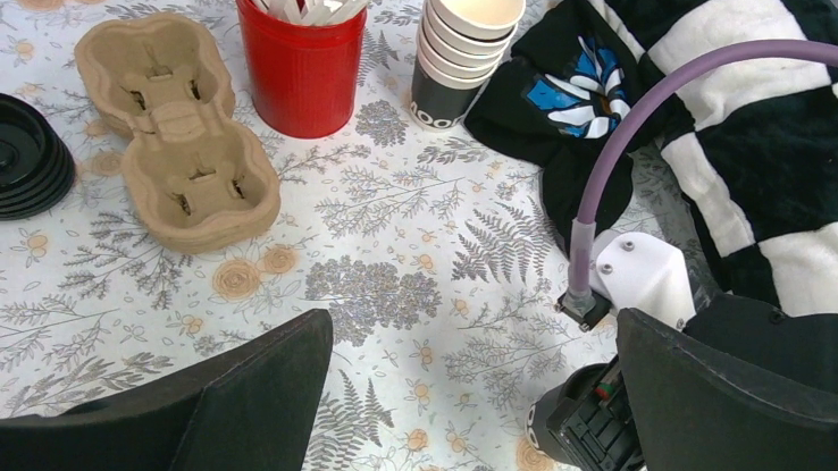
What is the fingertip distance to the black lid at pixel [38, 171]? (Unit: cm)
about 41.5 centimetres
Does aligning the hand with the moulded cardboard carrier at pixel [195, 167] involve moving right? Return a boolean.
false
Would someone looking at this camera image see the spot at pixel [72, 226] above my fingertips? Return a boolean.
true
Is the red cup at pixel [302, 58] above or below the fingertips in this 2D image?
above
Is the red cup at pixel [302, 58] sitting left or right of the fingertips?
left
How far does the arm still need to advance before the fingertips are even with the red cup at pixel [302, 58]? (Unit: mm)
about 311 millimetres
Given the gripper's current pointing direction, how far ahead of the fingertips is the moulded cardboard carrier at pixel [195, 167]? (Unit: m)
about 0.250 metres
